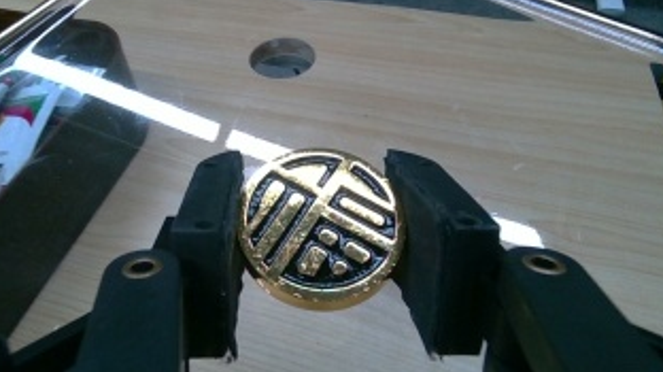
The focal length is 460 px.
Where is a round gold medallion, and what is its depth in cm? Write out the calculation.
Position in the image: (319, 209)
Edges: (320, 149), (320, 309)
Apparent span = 309 - 149 = 160 px
Physical span ≈ 3.1 cm
Depth = focal length × physical span / apparent span = 460 × 3.1 / 160 = 8.9 cm
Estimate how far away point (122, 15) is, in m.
0.41
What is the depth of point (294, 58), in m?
0.35
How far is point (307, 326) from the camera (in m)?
0.22
